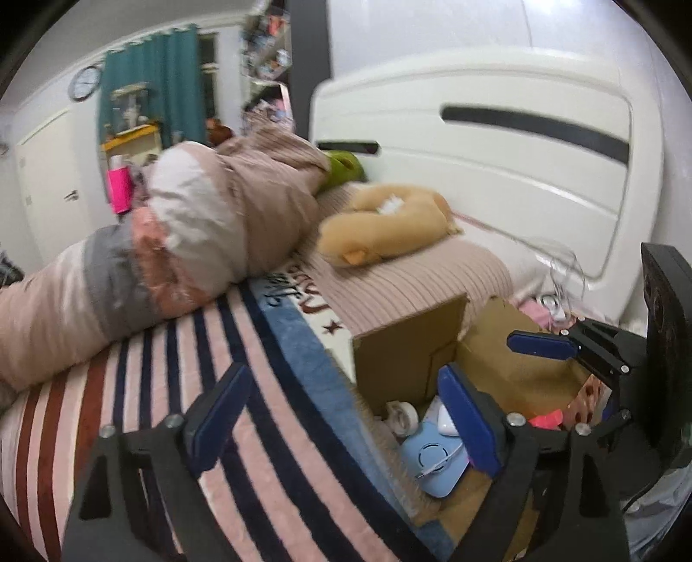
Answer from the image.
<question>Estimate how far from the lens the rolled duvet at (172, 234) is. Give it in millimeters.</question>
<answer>Estimated at 438 millimeters.</answer>
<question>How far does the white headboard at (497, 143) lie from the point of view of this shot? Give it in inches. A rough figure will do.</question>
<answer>It's 20 inches away.</answer>
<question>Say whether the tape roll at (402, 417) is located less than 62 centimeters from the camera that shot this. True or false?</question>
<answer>true</answer>
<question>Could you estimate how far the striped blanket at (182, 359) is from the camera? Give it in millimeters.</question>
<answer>Roughly 433 millimeters.</answer>
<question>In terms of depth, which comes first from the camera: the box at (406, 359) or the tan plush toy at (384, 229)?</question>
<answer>The box is nearer.</answer>
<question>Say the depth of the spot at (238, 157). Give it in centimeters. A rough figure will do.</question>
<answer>The depth is 53 centimeters.</answer>
